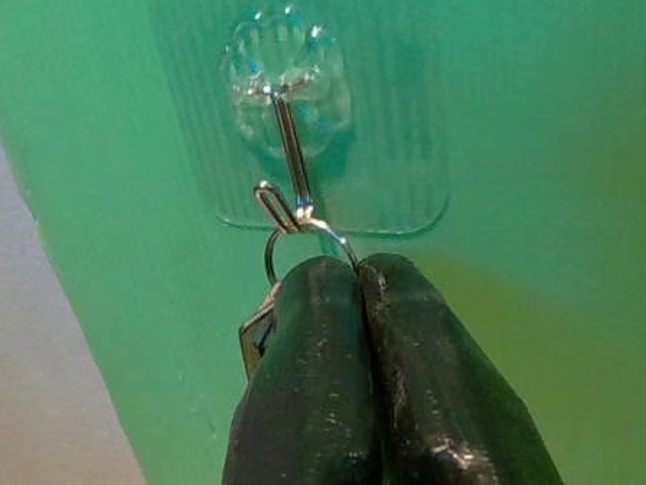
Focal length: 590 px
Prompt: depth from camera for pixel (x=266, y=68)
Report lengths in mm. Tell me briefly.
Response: Depth: 114 mm.

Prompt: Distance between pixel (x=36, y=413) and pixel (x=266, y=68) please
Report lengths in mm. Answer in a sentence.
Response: They're about 206 mm apart.

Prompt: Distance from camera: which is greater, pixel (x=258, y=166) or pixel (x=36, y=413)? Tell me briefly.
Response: Farther: pixel (x=36, y=413)

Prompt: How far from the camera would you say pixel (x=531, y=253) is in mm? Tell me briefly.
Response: About 108 mm.

